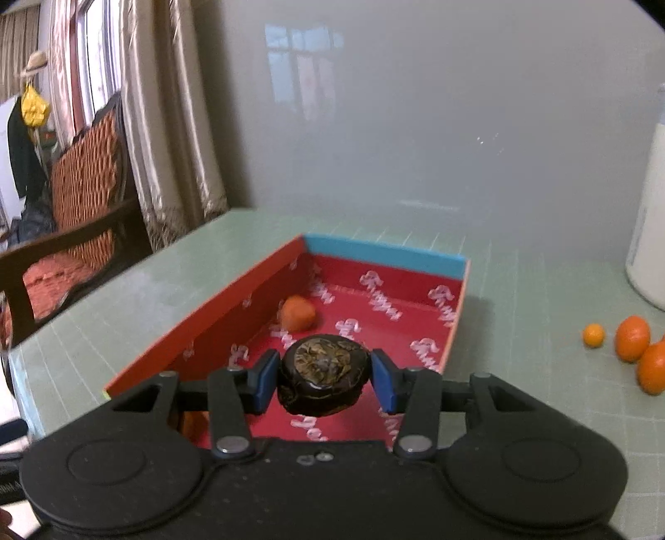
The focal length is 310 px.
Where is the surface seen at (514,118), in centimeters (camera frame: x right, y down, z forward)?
(25.0, -21.9, 31.0)

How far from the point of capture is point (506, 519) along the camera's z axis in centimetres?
3.2

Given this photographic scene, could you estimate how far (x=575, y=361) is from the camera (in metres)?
0.188

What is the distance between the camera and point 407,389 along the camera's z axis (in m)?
0.092

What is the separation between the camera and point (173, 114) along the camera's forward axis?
1.740 ft

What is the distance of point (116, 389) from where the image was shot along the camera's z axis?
0.151m

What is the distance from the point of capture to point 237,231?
0.500 meters

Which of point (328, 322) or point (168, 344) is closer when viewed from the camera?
point (168, 344)

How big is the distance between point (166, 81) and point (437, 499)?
0.736 metres

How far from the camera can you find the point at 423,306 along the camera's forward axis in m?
0.274

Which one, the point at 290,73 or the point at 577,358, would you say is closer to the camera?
the point at 577,358

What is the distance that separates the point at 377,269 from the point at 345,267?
3.3 cm

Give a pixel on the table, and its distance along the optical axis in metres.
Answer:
(519, 290), 0.278 metres

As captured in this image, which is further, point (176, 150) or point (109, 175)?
point (109, 175)

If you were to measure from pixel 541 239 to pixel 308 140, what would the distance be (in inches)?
16.38

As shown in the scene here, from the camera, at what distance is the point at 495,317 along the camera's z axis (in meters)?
0.251

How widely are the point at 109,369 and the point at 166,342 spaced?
119mm

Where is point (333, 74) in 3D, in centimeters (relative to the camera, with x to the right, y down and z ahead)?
(1.4, -33.9, 41.7)

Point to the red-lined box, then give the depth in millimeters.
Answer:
(455, 266), 238 millimeters

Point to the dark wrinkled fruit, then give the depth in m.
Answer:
[323, 380], 0.115 m
